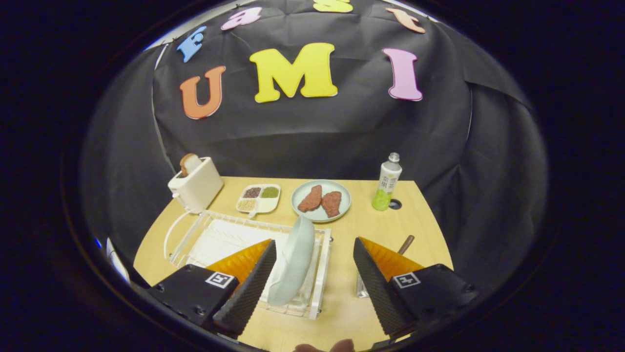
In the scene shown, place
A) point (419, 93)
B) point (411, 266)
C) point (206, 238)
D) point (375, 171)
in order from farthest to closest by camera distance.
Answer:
point (375, 171), point (419, 93), point (206, 238), point (411, 266)

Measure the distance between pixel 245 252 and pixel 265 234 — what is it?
33.8 cm

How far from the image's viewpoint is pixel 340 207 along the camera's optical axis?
0.51 m

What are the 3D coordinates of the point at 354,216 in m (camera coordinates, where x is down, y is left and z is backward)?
(0.134, -0.118, -0.471)

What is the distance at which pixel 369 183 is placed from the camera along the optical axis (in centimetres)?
61.2

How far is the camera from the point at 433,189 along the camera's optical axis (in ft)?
2.52

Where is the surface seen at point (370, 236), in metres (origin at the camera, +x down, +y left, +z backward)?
(0.185, -0.151, -0.401)

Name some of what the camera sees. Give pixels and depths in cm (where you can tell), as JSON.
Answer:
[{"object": "white toaster", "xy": [197, 186], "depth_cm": 46.7}, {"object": "clear dish rack", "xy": [320, 274]}, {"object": "green-and-white bottle", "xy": [387, 183], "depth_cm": 41.2}, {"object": "pale green plate", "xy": [292, 267]}, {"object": "brown handle", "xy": [406, 243], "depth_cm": 22.9}]

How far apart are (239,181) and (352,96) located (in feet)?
2.18

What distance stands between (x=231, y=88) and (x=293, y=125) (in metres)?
0.38

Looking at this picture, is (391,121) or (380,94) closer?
(380,94)

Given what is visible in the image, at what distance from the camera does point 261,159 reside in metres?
0.75

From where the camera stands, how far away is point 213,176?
0.56 metres

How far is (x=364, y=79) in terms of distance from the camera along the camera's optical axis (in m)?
0.49

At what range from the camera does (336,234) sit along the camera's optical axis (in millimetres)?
417

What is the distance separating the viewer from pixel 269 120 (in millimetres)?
628

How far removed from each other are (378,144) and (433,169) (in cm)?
38.3

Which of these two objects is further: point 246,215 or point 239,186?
point 239,186
